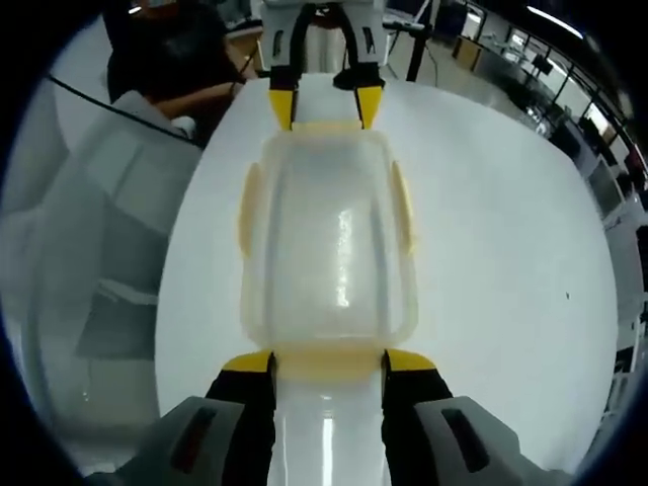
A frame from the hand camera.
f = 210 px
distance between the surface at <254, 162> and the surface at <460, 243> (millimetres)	266
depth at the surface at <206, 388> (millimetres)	150
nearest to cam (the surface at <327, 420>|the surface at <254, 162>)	surface at <327, 420>
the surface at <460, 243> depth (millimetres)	207
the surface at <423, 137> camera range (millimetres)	273
